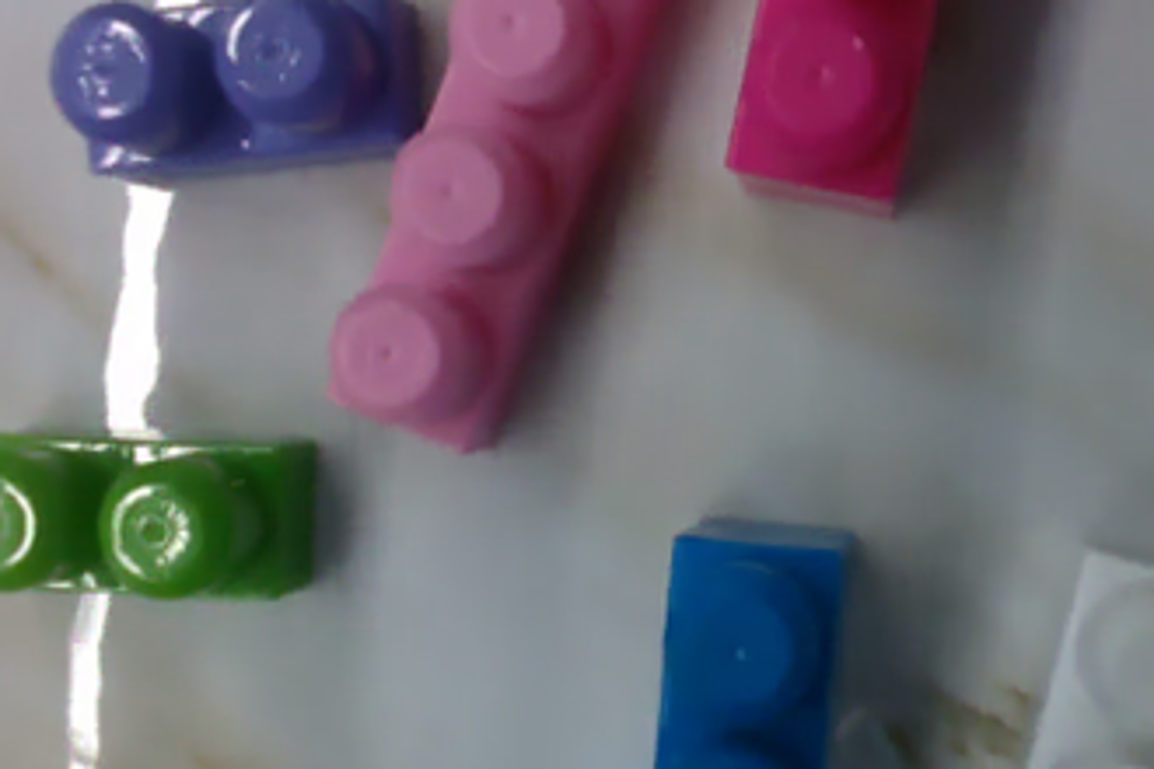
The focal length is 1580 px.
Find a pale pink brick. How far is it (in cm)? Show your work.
Location: (512, 127)
Edge pixels: (437, 89), (608, 152)
Size in pixels = sqrt((608 - 437)^2 + (152 - 89)^2) = 182 px
Physical size ≈ 3.5 cm
Distance from the camera = focal length * physical size / size in pixels = 1580 * 3.5 / 182 = 30.4 cm
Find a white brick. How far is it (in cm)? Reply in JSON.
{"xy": [1134, 721], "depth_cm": 28.1}
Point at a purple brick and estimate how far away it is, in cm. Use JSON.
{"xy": [236, 75], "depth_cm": 29.1}
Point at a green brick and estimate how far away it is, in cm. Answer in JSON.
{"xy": [127, 515], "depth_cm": 29.6}
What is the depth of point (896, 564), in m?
0.32
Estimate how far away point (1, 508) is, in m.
0.30
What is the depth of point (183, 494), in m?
0.30
